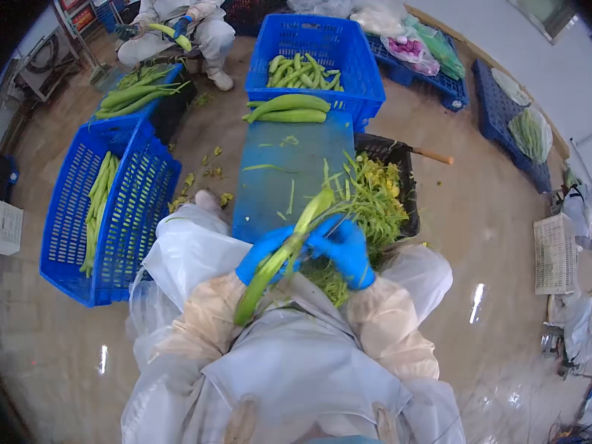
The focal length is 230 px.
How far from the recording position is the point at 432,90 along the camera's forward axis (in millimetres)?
1103

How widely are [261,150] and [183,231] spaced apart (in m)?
0.362

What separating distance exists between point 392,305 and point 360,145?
1.991 ft

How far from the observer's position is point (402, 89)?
1158 mm

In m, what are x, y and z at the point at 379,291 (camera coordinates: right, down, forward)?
(0.137, 0.113, 0.342)

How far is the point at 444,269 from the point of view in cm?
45.6

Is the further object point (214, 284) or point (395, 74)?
point (395, 74)

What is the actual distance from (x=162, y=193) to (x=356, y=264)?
0.858 metres

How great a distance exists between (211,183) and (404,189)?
79.7cm

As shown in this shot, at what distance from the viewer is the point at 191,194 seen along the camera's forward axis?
95.9 cm

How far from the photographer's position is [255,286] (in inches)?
14.08

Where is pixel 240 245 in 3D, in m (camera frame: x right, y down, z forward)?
(-0.118, 0.049, 0.476)

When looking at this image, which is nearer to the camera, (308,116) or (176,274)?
(176,274)

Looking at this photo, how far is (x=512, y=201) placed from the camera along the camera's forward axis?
3.495ft

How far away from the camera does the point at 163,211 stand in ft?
2.911

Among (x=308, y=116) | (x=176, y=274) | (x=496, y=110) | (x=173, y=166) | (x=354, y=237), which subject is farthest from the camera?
(x=496, y=110)

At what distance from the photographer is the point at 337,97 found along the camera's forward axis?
688mm

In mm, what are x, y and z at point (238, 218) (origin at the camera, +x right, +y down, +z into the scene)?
(-152, -11, 593)

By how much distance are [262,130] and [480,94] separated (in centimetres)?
175.1

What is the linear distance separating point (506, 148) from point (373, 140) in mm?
1301

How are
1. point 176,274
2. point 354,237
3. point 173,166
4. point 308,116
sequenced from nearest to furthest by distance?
1. point 354,237
2. point 176,274
3. point 308,116
4. point 173,166

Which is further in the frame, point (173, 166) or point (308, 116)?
point (173, 166)

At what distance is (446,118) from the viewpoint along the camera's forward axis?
1.104 metres
